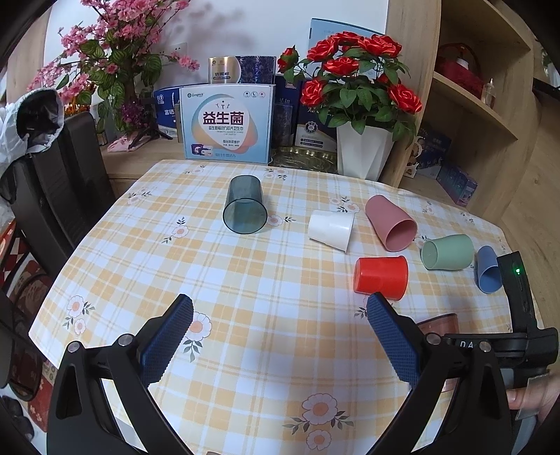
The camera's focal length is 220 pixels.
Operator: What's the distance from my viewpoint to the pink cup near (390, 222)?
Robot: The pink cup near (390, 222) appears at a camera distance of 32.1cm.
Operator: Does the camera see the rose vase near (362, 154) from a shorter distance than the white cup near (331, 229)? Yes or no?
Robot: no
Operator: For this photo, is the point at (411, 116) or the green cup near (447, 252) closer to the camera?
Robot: Of the point at (411, 116) and the green cup near (447, 252), the camera is closer to the green cup near (447, 252).
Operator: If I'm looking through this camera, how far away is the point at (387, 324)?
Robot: The point at (387, 324) is at a depth of 8.4cm.
